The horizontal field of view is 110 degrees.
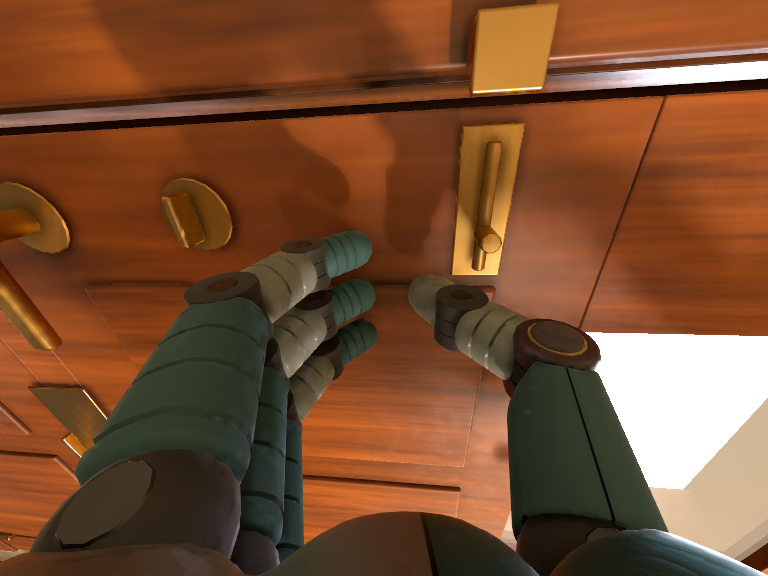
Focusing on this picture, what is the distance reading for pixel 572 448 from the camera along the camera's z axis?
0.263 ft

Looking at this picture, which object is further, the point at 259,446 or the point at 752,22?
the point at 752,22

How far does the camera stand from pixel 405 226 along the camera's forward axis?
0.710 feet

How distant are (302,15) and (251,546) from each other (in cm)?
25.0

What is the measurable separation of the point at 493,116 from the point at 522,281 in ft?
0.419

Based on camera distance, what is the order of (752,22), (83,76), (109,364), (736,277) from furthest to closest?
(109,364)
(736,277)
(83,76)
(752,22)

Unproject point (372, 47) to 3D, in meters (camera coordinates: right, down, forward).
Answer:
(-0.007, -0.149, 0.167)

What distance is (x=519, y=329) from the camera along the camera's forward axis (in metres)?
0.131

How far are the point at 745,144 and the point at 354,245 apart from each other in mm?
255

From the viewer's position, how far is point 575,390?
3.82 inches

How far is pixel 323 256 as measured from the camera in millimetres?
156

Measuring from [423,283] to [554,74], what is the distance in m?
0.161

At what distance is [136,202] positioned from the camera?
0.228 meters

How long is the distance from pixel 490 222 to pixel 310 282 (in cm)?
13.4

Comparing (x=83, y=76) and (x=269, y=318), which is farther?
(x=83, y=76)

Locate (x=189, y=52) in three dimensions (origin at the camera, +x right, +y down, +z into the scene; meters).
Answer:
(-0.127, -0.154, 0.177)

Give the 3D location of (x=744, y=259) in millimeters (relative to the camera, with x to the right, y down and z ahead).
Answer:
(272, -22, 204)

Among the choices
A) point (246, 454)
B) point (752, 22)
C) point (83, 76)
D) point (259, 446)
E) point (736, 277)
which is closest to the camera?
point (246, 454)

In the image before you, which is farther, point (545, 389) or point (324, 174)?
point (324, 174)

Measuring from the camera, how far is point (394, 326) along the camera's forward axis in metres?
0.256

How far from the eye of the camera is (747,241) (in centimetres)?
19.8

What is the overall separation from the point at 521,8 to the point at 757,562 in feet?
2.749

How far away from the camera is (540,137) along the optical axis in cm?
17.9
